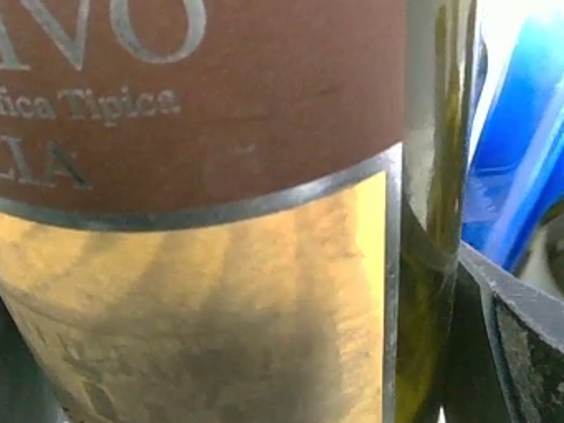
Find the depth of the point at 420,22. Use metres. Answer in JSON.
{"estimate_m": 0.063}
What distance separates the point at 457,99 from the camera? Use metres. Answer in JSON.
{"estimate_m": 0.076}
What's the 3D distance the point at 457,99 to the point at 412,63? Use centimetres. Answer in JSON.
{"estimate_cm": 1.4}
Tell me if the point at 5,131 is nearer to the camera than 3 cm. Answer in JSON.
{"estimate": false}
